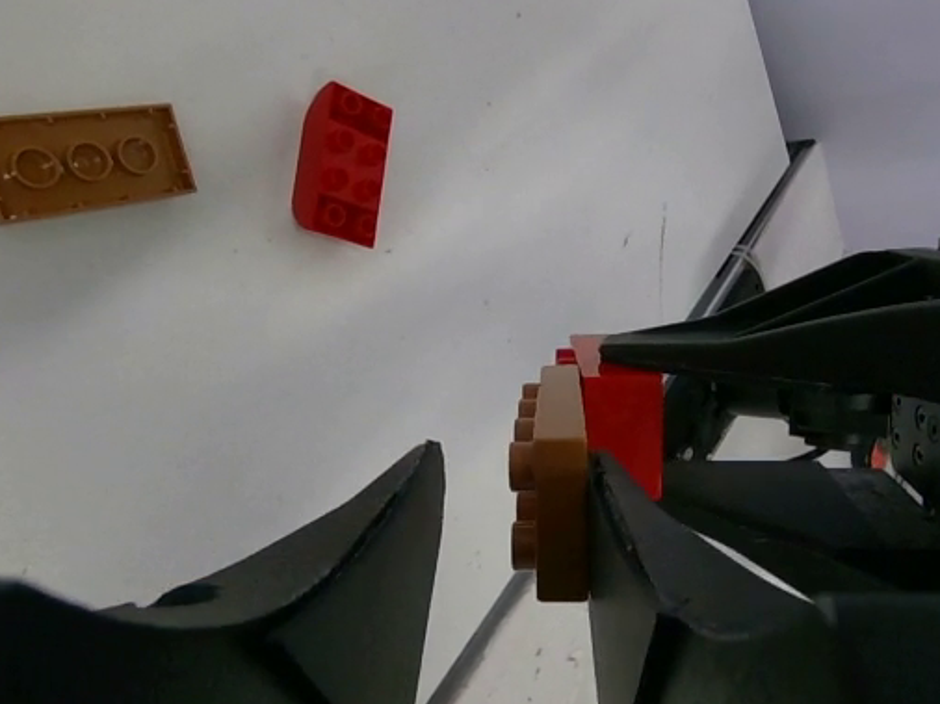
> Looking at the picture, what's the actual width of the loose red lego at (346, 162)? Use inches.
approx. 1.4 inches
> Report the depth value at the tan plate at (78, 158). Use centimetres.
approx. 24.2 centimetres
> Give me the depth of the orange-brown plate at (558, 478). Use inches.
approx. 5.0 inches
